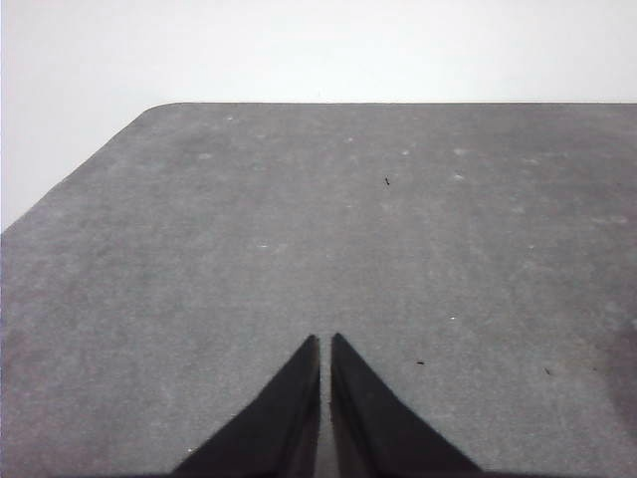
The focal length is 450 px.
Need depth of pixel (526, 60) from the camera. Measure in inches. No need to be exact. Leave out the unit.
26
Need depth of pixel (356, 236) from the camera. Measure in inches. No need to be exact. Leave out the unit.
15
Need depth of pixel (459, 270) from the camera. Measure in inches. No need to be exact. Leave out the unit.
14
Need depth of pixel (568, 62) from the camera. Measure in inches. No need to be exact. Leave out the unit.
26
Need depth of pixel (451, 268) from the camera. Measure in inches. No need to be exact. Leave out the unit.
14
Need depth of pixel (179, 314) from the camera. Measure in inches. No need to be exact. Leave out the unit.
12
